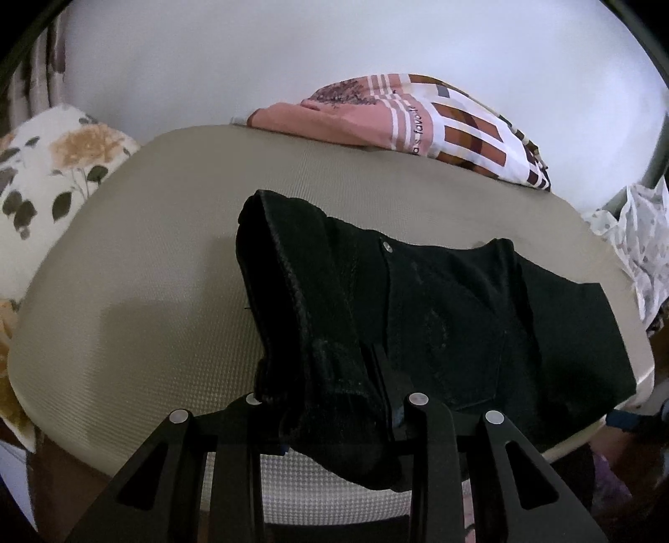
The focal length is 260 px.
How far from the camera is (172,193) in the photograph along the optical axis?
275 mm

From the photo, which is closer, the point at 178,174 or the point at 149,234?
the point at 149,234

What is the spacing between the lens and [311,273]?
111mm

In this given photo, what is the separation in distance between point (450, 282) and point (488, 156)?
375 mm

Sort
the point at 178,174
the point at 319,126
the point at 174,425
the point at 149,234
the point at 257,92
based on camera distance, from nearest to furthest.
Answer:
the point at 174,425 → the point at 149,234 → the point at 178,174 → the point at 319,126 → the point at 257,92

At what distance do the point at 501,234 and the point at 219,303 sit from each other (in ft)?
1.21

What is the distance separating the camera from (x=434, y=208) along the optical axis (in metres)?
0.32

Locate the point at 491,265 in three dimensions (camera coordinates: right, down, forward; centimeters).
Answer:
(17.0, -1.9, 24.4)

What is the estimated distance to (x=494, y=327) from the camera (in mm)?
196

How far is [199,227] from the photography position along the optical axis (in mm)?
243

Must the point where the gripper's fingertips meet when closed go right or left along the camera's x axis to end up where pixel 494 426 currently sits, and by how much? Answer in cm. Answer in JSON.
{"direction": "right", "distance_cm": 5.1}

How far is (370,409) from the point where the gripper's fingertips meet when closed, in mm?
53

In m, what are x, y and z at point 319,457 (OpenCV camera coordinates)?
(-0.006, 0.062, 0.076)

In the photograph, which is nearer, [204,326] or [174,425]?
[174,425]

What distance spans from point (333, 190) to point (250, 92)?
428mm

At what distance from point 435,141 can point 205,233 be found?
1.299 feet

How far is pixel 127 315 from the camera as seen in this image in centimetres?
16.9

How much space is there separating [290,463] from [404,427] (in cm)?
10.1

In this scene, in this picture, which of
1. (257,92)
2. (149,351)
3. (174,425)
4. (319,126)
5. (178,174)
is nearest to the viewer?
(174,425)

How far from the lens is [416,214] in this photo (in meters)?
0.31

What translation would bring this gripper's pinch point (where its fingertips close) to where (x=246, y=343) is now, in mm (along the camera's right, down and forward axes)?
(-65, 9, 47)

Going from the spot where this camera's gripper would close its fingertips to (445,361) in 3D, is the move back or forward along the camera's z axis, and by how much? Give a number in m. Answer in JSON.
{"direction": "forward", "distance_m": 0.039}

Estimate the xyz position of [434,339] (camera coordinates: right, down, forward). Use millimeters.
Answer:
(72, 42, 176)

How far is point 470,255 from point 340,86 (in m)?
0.49

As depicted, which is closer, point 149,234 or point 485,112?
point 149,234

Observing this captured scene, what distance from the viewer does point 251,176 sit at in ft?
1.03

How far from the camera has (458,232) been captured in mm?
297
